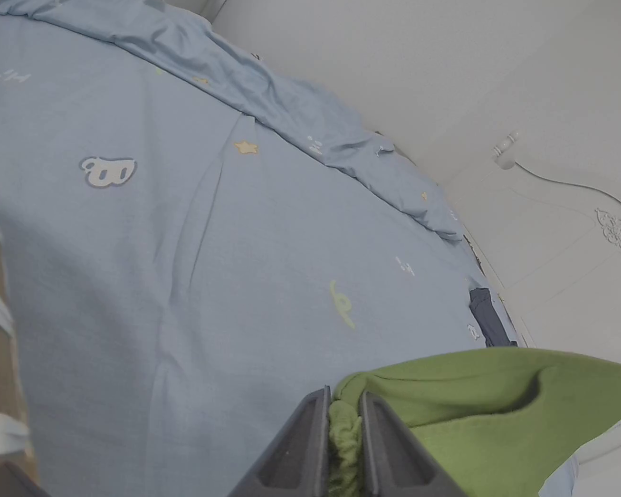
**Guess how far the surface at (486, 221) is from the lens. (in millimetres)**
981 mm.

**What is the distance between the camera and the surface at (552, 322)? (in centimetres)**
60.5 cm.

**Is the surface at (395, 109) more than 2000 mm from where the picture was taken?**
Nope.

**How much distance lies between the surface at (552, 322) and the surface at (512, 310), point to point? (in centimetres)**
16.8 cm.

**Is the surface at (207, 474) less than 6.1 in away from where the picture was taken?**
Yep.

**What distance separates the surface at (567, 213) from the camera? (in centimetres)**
66.1 cm.

